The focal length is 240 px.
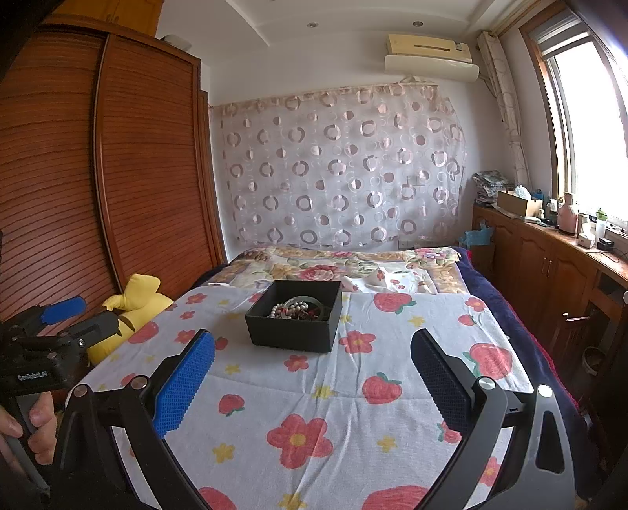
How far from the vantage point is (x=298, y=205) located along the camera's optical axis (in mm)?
2171

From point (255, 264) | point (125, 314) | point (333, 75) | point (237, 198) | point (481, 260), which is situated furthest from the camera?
point (237, 198)

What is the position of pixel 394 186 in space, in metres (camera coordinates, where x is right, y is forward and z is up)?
(0.710, 1.949, 0.683)

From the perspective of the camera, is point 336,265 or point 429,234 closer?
point 336,265

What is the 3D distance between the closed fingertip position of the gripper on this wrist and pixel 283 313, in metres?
0.261

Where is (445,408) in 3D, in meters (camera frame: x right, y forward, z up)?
(0.048, 0.066, -0.052)

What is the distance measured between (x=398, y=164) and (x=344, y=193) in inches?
21.68

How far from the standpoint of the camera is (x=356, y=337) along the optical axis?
1.177ft

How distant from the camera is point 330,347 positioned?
326mm

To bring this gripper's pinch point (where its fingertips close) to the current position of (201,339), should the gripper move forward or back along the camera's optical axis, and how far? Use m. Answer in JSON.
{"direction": "back", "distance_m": 0.033}

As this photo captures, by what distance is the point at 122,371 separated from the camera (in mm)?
281

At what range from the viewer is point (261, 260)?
54.96 inches

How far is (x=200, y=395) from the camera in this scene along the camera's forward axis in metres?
0.259

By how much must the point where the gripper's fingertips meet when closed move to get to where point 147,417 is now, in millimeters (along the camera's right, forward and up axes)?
(-49, -83, -7)

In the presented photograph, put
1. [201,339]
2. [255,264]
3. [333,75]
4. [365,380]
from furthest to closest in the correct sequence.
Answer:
1. [333,75]
2. [255,264]
3. [365,380]
4. [201,339]

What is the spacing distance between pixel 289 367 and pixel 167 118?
1280 millimetres

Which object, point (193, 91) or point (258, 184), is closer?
point (193, 91)

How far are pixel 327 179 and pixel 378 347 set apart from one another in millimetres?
1918

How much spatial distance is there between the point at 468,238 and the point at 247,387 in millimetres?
1825

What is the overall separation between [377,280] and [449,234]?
4.443 ft

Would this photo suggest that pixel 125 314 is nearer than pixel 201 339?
No

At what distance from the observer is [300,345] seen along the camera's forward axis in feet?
1.105

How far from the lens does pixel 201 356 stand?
94 millimetres

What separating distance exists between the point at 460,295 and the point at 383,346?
0.229 metres

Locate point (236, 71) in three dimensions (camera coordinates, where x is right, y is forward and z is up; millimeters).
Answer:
(-780, 1777, 1951)

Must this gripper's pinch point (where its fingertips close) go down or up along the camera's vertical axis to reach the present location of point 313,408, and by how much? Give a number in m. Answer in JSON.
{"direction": "down", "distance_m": 0.129}

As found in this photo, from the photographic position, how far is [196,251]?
4.145 feet
